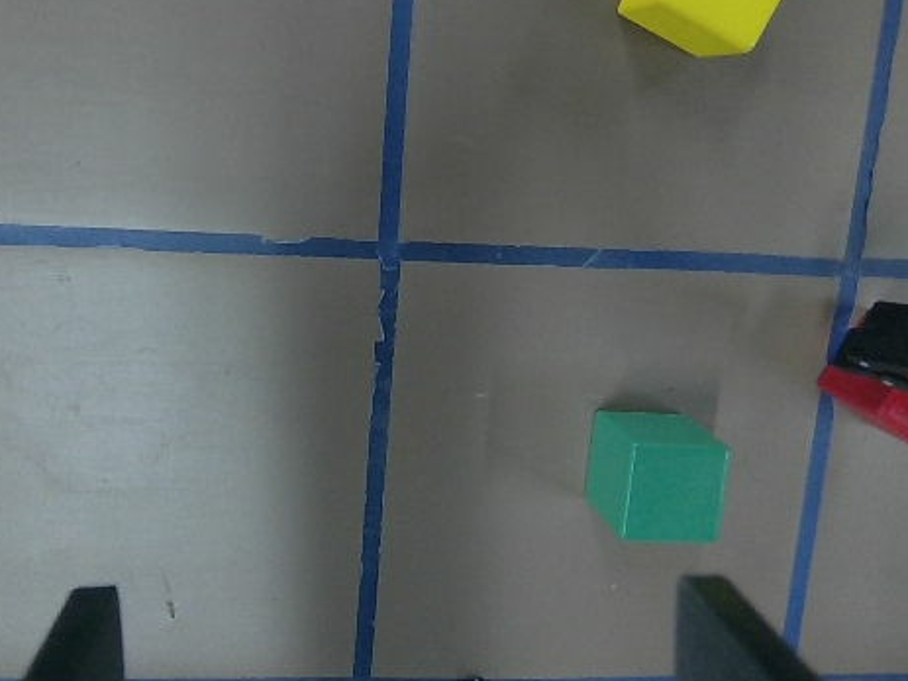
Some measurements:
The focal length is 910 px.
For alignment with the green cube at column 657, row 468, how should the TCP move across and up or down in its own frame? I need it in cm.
14.7cm right, 6.3cm down

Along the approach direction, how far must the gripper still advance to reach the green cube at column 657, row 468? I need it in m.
approximately 0.264m

